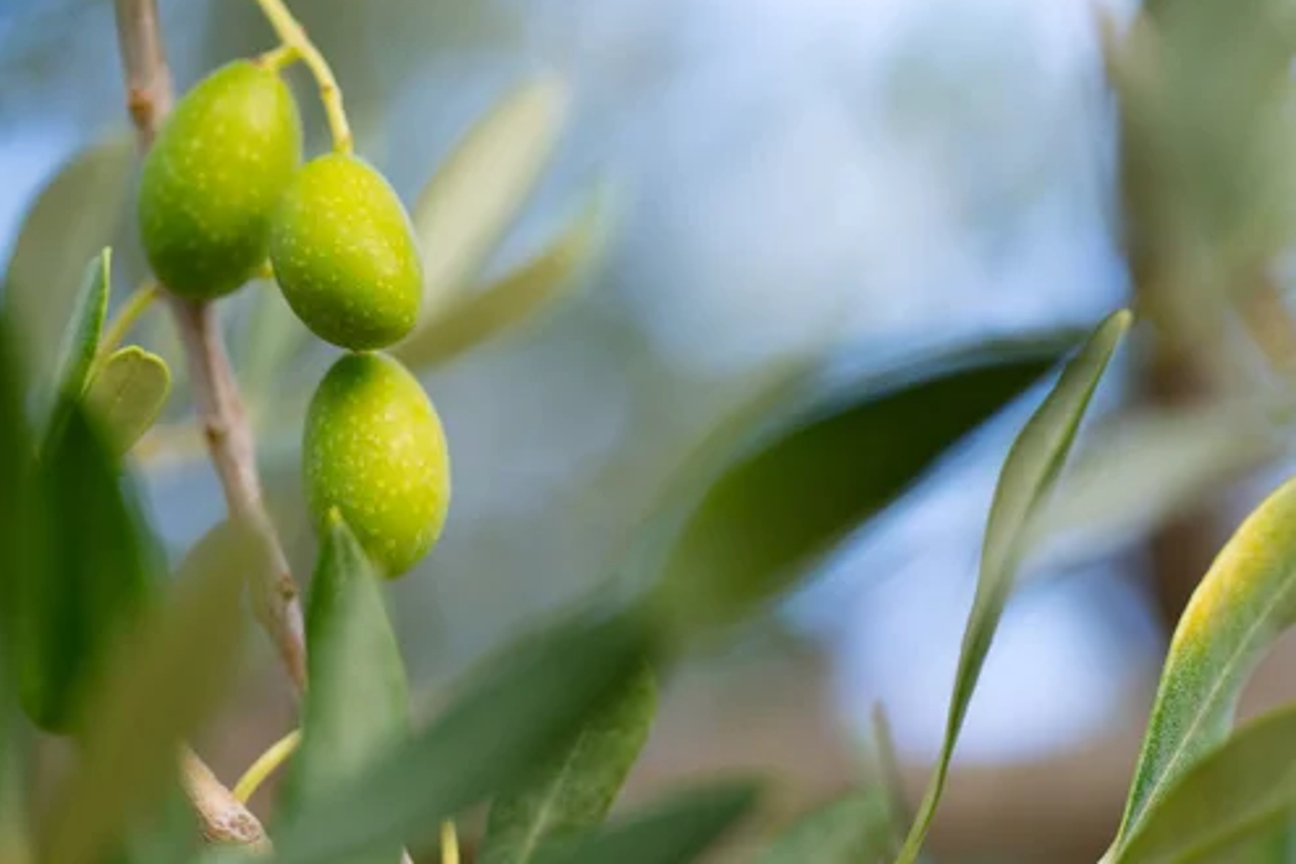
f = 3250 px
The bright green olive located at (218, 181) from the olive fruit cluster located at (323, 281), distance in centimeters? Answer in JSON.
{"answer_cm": 1.7}
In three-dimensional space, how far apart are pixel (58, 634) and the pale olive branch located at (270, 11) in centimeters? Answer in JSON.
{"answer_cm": 9.9}
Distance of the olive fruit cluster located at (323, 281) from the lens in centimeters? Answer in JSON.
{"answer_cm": 28.9}
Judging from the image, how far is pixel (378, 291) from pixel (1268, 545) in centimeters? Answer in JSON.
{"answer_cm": 8.2}
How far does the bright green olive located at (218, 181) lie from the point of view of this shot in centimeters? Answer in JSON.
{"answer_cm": 29.9}
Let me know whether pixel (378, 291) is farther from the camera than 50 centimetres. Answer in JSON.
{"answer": false}
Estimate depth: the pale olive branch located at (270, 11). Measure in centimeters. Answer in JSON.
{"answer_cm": 31.1}
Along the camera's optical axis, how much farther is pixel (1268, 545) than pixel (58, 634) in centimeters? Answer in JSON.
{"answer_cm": 4.2}
